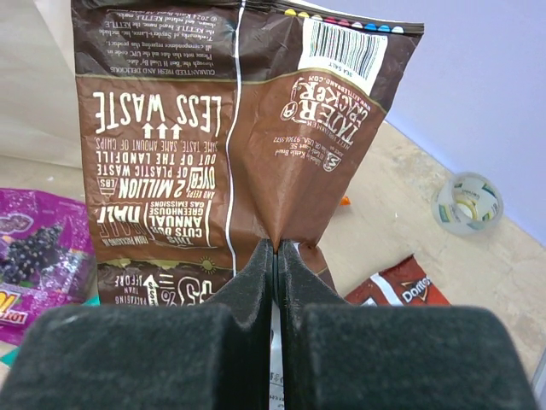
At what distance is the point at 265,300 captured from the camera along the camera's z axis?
0.085m

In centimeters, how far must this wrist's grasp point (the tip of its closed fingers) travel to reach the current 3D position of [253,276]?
5.1

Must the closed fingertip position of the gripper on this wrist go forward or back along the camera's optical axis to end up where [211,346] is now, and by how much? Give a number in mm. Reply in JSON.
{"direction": "back", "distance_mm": 117}

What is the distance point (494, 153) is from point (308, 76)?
513 millimetres

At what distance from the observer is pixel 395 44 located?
0.150m

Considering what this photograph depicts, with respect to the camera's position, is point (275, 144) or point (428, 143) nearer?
point (275, 144)

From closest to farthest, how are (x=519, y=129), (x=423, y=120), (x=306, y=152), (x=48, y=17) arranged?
(x=306, y=152) < (x=48, y=17) < (x=519, y=129) < (x=423, y=120)

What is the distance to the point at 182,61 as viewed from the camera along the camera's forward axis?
0.159 metres

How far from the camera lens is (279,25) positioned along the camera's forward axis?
15.0 centimetres

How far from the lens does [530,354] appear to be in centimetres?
48.3

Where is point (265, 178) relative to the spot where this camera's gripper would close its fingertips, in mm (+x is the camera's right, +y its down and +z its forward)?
(-4, -29, -10)

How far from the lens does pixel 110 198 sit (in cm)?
17.0

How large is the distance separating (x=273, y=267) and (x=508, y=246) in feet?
1.912

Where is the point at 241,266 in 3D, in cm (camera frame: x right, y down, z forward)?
(-1.8, 2.8, 16.3)

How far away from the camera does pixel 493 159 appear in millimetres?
538

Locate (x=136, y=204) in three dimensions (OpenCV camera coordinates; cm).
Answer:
(-7.2, -0.2, 16.8)

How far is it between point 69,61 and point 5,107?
13.2cm

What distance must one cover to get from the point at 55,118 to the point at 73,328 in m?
0.442

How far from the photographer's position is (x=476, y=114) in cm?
51.1

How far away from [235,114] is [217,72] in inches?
0.84

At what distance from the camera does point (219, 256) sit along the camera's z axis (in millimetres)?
165

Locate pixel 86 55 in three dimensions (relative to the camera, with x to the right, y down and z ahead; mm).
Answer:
(-93, -75, 161)

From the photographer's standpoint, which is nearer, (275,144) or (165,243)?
(275,144)

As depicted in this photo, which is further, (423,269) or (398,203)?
(398,203)

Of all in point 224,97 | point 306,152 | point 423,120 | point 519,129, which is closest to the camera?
point 306,152

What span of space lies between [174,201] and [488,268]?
1.761 feet

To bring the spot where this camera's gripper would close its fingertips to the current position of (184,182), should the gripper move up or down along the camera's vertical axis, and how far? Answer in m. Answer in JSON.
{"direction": "up", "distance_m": 0.029}
